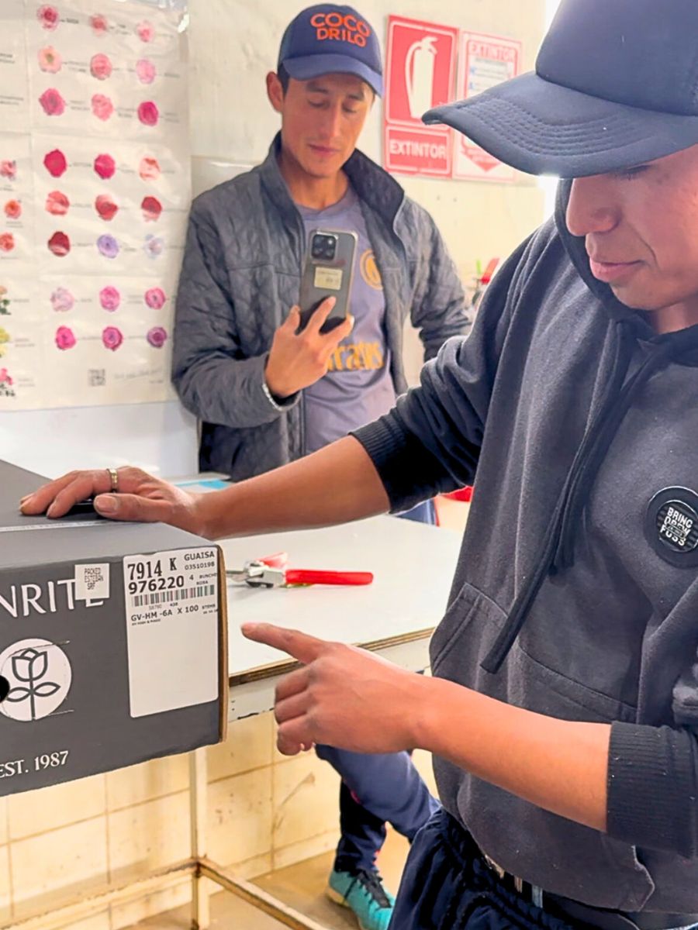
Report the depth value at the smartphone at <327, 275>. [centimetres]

Approximately 229 centimetres.

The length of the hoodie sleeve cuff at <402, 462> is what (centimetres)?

10 centimetres or so.

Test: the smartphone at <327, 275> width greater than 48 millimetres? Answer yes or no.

Yes.

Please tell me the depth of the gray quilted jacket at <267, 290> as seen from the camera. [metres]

Looks like 2.48 metres.

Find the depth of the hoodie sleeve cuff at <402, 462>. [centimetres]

163 centimetres or so.

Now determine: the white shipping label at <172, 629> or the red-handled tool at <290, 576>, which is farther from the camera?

The red-handled tool is farther.

